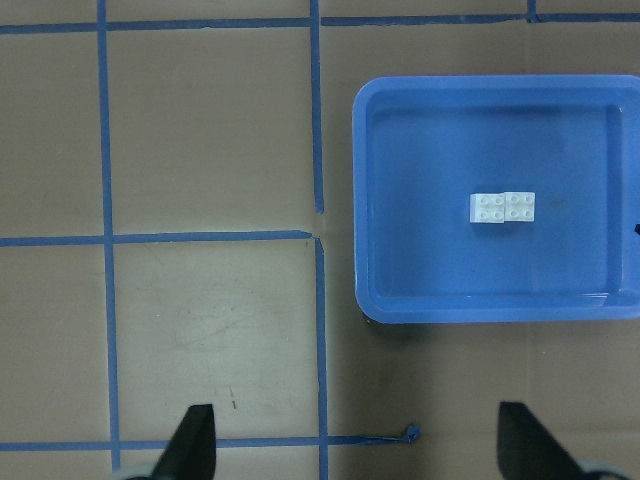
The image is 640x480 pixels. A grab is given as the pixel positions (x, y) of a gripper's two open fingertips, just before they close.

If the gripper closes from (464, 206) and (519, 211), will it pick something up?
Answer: No

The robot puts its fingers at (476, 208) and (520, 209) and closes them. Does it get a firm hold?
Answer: No

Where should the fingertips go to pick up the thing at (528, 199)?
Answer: [[498, 184], [498, 231]]

